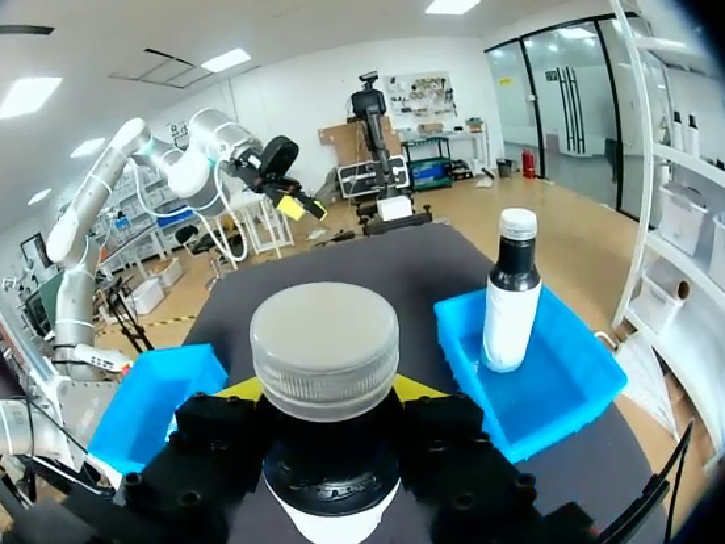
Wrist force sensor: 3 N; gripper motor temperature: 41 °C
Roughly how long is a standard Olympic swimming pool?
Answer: An Olympic swimming pool is 50 metres long.
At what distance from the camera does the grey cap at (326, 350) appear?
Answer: 0.2 ft.
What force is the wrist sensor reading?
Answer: 3 N
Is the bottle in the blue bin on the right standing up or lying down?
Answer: Standing up, leaning slightly
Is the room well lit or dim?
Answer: The room is brightly lit by ceiling lights.
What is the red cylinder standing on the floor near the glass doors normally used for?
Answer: Putting out fires
